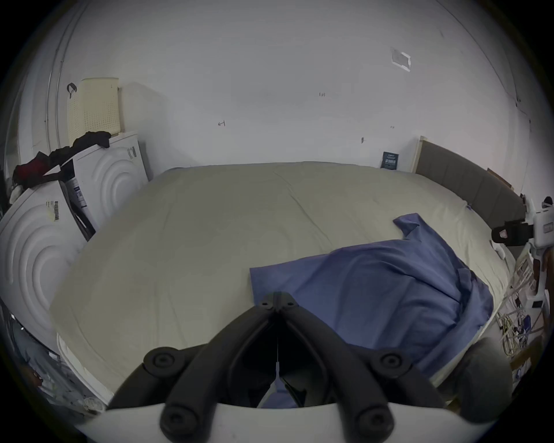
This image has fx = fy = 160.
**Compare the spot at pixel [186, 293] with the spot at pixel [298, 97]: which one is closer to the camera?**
The closer one is the spot at pixel [186, 293].

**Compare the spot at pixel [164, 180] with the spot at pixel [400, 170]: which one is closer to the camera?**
The closer one is the spot at pixel [164, 180].

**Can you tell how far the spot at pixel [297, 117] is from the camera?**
Looks like 89.4 centimetres.

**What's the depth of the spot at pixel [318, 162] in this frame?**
That's 97.0 centimetres.

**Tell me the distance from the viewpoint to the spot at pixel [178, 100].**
About 74.2 centimetres from the camera.

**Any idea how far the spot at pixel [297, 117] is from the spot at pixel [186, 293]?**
~105.8 centimetres

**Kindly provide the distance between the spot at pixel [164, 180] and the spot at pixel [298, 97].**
Around 92.1 centimetres, point to point.

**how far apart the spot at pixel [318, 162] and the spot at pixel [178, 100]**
approx 101.6 centimetres

